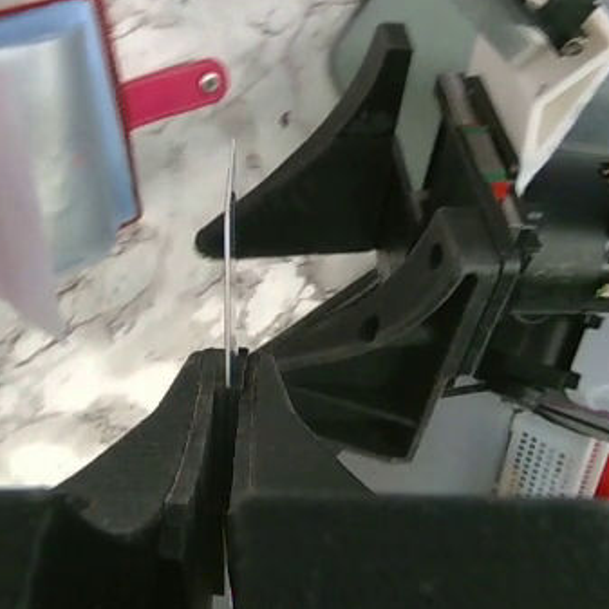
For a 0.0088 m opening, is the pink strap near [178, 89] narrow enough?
no
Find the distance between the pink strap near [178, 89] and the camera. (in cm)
32.8 cm, roughly.
